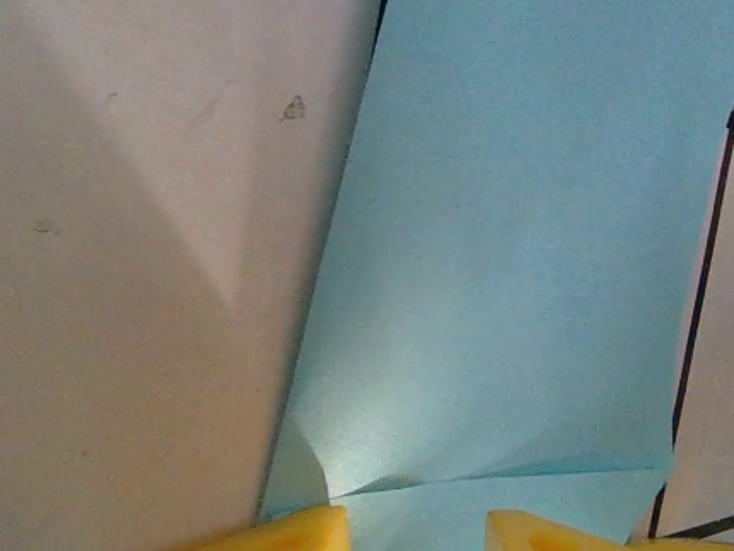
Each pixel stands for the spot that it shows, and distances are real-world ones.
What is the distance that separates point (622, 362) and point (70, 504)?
104mm

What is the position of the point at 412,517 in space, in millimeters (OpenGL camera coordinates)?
(7, -38, -103)

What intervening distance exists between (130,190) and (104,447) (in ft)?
0.091

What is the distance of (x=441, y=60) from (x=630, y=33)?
0.156 ft

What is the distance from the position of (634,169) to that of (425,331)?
0.058m

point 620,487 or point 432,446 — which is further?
point 620,487

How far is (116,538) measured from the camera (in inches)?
2.96

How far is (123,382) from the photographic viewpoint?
0.242ft

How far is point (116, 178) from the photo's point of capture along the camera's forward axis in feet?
0.231

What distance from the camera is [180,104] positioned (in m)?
0.073

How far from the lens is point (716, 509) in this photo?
17.3cm

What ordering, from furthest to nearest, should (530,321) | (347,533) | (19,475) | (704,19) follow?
1. (704,19)
2. (530,321)
3. (347,533)
4. (19,475)

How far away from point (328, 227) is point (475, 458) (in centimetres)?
4.9

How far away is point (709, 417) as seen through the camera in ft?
0.534

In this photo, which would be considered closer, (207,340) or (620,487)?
(207,340)

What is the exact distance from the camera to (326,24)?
3.26 inches

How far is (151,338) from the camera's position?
0.075 m

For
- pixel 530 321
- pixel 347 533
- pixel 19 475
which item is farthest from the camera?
pixel 530 321

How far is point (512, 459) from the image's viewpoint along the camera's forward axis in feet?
0.382

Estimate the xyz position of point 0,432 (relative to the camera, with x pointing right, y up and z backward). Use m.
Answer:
(-0.036, -0.015, -0.067)

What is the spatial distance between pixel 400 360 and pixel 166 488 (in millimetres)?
36

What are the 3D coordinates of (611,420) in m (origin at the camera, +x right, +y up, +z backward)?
(0.050, -0.030, -0.135)

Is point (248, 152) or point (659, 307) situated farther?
point (659, 307)
